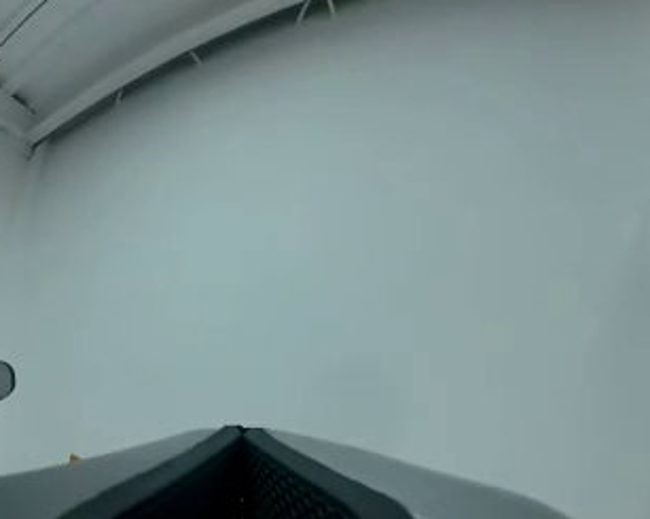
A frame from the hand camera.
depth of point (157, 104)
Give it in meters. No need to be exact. Approximately 1.32 m.
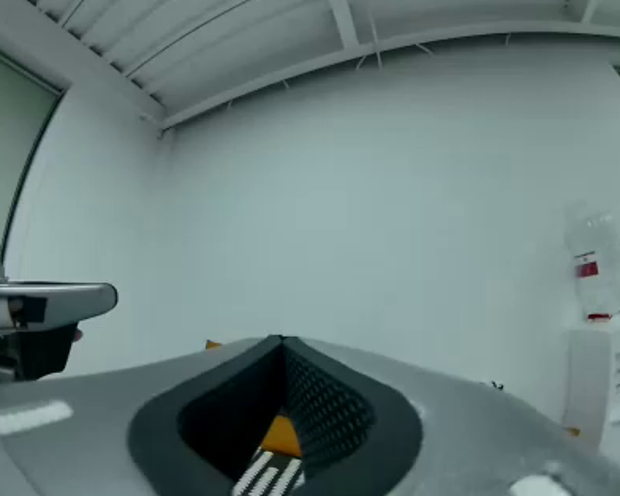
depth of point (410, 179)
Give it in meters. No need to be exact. Approximately 1.16 m.
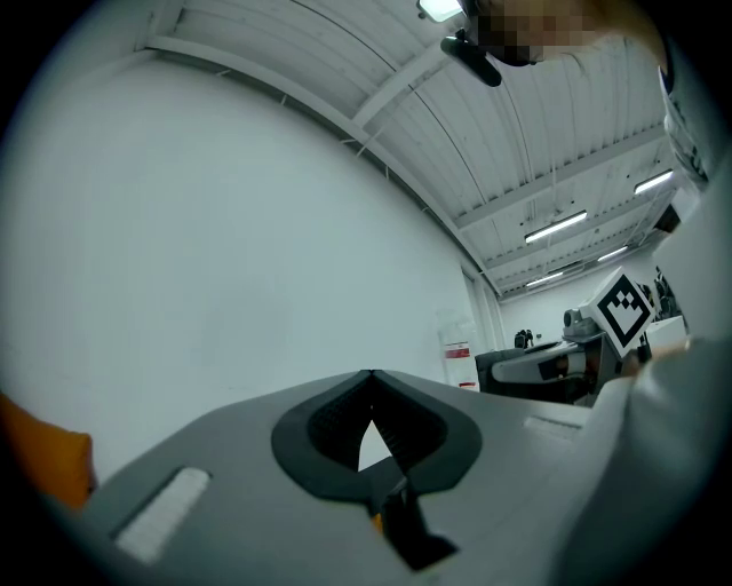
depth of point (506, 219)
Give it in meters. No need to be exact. Approximately 2.05 m.
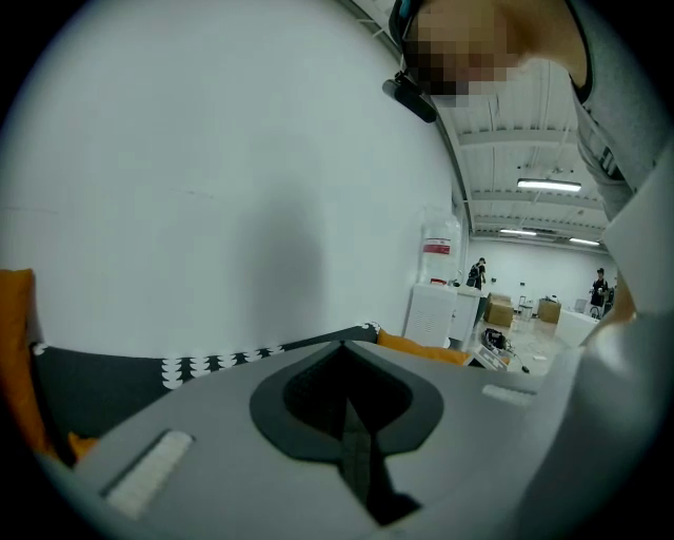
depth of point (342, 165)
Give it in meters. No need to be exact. Approximately 0.47 m.
